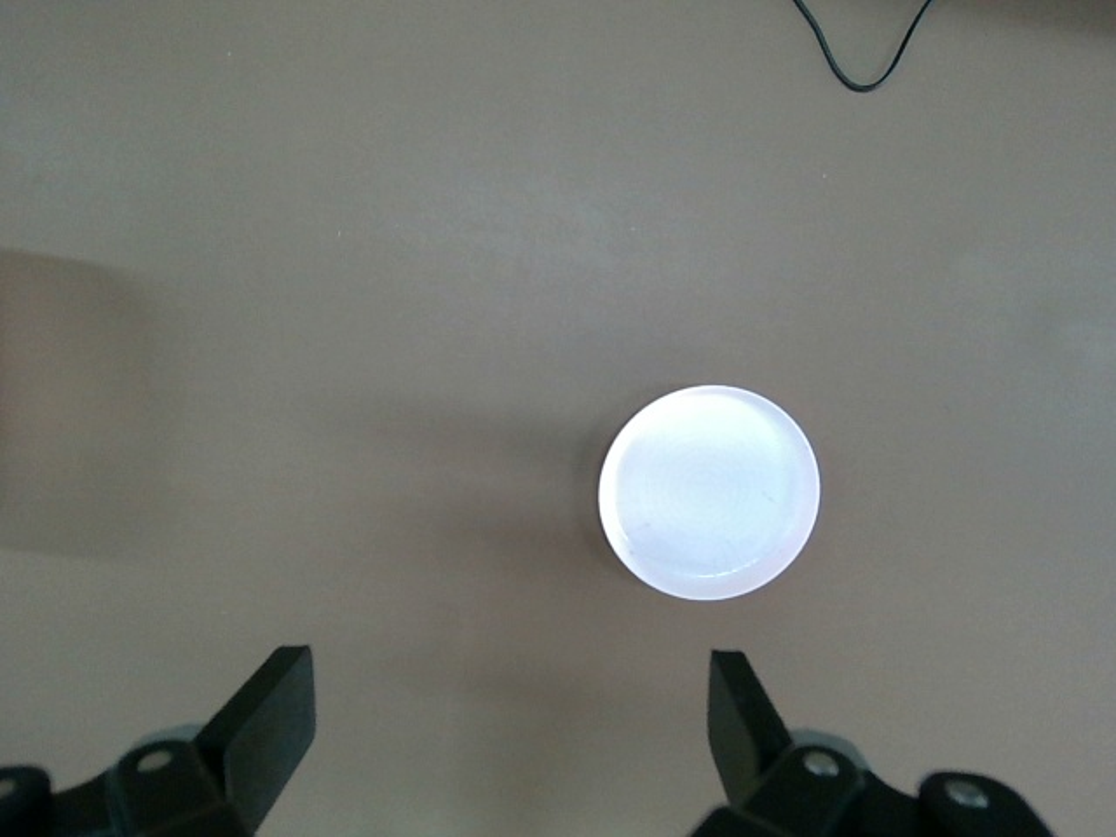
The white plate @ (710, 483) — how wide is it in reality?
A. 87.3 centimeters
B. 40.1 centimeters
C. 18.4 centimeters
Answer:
C.
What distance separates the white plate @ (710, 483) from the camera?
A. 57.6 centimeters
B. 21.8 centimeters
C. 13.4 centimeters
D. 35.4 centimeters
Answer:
A.
